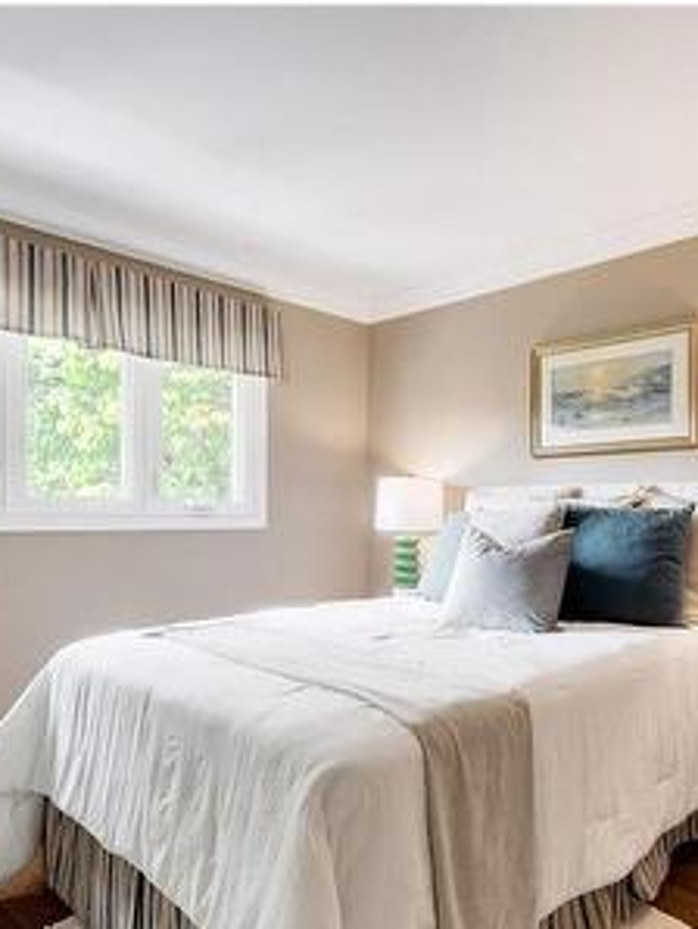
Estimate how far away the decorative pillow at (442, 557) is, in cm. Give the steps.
Edge pixels: (458, 511), (427, 601)
Actual size ≈ 39.2 cm
Size in pixels = √((458 - 427)² + (601 - 511)²) = 95 px
Focal length ≈ 700 px
Distance from the camera = focal length · actual size / size in pixels = 700 · 39.2 / 95 = 288.8 cm
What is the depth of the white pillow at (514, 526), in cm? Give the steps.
Edge pixels: (468, 520), (562, 516)
Actual size ≈ 36.1 cm
Size in pixels = √((562 - 468)² + (520 - 516)²) = 94 px
Distance from the camera = focal length · actual size / size in pixels = 700 · 36.1 / 94 = 268.8 cm
